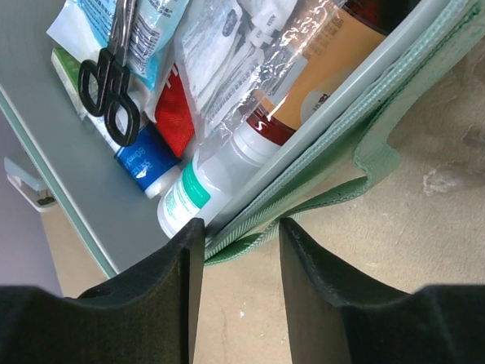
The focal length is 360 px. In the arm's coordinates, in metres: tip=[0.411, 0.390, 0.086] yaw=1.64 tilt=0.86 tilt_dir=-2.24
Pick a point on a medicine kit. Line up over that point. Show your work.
Medicine kit: at (293, 110)
Spot straight below the gripper: (242, 224)
Gap right in the image ≈ 0.011 m
Gap up in the image ≈ 0.046 m
Image right, in the arm's axes = (cos(yaw), sin(yaw)) = (cos(1.64), sin(1.64)) = (-0.069, 0.998)
Image up, in the arm's axes = (-sin(yaw), cos(yaw)) = (-0.998, -0.069)
Move = gap right · image right + gap up · image up = 0.011 · (-0.069, 0.998) + 0.046 · (-0.998, -0.069) = (-0.047, 0.008) m
Goal = tip + move = (0.411, 0.390) + (-0.047, 0.008) = (0.364, 0.398) m
Length of the move = √((-0.047)² + 0.008²) = 0.048 m
Lined up already (within 0.02 m)? 0.048 ≥ 0.02, so no
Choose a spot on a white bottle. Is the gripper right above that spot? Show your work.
White bottle: at (212, 181)
Spot straight below the gripper: (242, 224)
Gap right in the image ≈ -0.037 m
Gap up in the image ≈ 0.006 m
Image right, in the arm's axes = (cos(yaw), sin(yaw)) = (cos(1.64), sin(1.64)) = (-0.069, 0.998)
Image up, in the arm's axes = (-sin(yaw), cos(yaw)) = (-0.998, -0.069)
Move = gap right · image right + gap up · image up = -0.037 · (-0.069, 0.998) + 0.006 · (-0.998, -0.069) = (-0.003, -0.037) m
Goal = tip + move = (0.411, 0.390) + (-0.003, -0.037) = (0.408, 0.353) m
Length of the move = √((-0.003)² + (-0.037)²) = 0.037 m
Lined up (within 0.02 m)? 0.037 ≥ 0.02, so no
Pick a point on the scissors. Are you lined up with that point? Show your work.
Scissors: at (111, 73)
Spot straight below the gripper: (242, 224)
Gap right in the image ≈ -0.111 m
Gap up in the image ≈ 0.057 m
Image right, in the arm's axes = (cos(yaw), sin(yaw)) = (cos(1.64), sin(1.64)) = (-0.069, 0.998)
Image up, in the arm's axes = (-sin(yaw), cos(yaw)) = (-0.998, -0.069)
Move = gap right · image right + gap up · image up = -0.111 · (-0.069, 0.998) + 0.057 · (-0.998, -0.069) = (-0.049, -0.115) m
Goal = tip + move = (0.411, 0.390) + (-0.049, -0.115) = (0.362, 0.275) m
Length of the move = √((-0.049)² + (-0.115)²) = 0.125 m
Lined up (within 0.02 m)? 0.125 ≥ 0.02, so no
